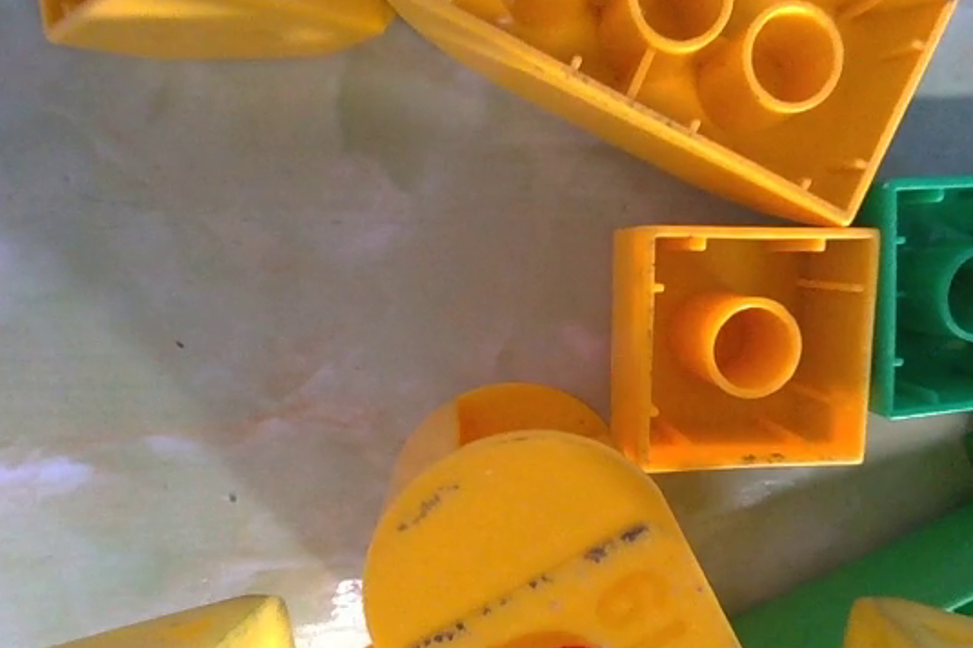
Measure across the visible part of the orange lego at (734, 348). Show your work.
Real size ≈ 3.4 cm
Endpoints: (614, 347), (870, 351)
Size in the image = √((870 - 614)² + (351 - 347)²) = 256 px
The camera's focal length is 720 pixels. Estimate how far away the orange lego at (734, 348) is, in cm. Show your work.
Distance from the camera = focal length · real size / size in the image = 720 · 3.4 / 256 = 9.6 cm
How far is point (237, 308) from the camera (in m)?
0.104
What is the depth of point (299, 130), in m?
0.102
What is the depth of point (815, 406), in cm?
9.9
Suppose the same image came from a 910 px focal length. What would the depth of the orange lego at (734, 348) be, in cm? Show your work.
Distance from the camera = focal length · real size / size in the image = 910 · 3.4 / 256 = 12.1 cm
